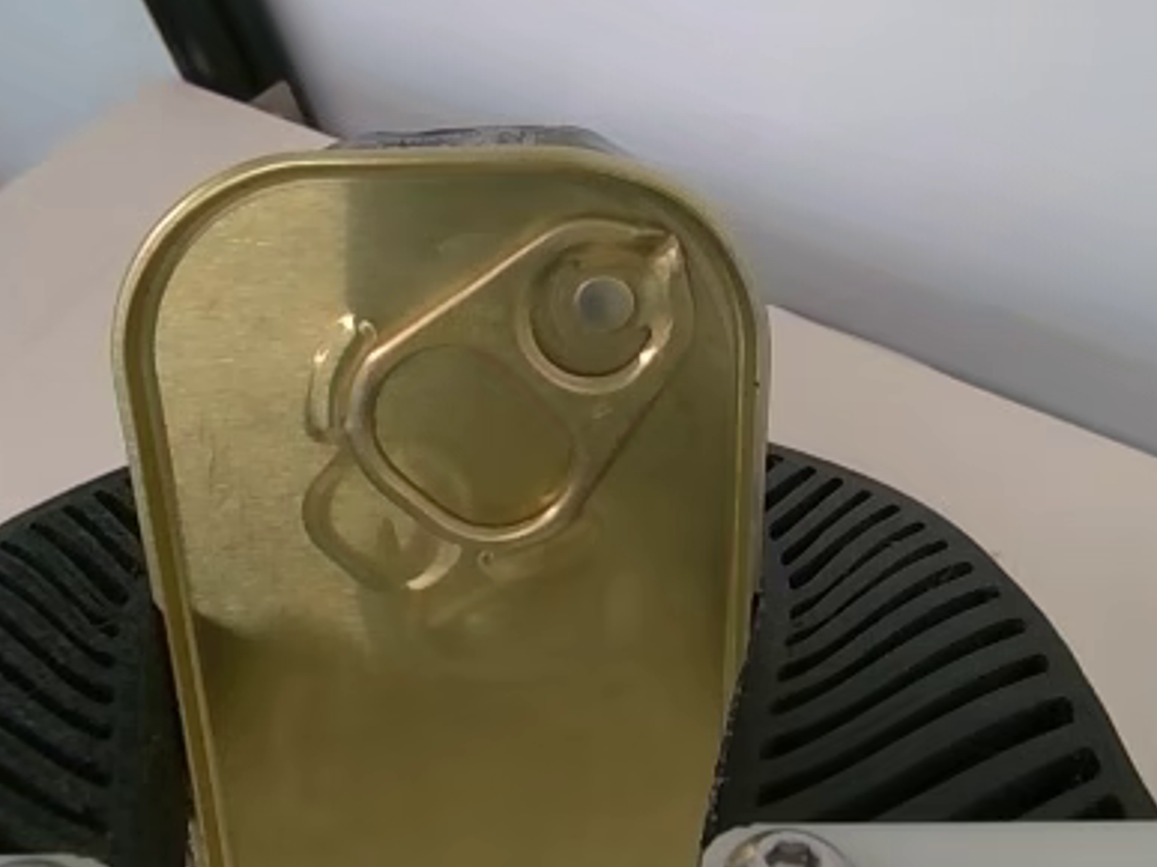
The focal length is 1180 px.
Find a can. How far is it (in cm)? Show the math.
Pixel: (443, 411)
Endpoints: (159, 602), (748, 602)
Size in pixels = 748 - 159 = 589 px
Actual size ≈ 4.8 cm
Depth = focal length × actual size / size in pixels = 1180 × 4.8 / 589 = 9.6 cm
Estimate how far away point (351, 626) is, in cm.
9.7
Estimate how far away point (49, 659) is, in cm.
8.8
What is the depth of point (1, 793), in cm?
7.6
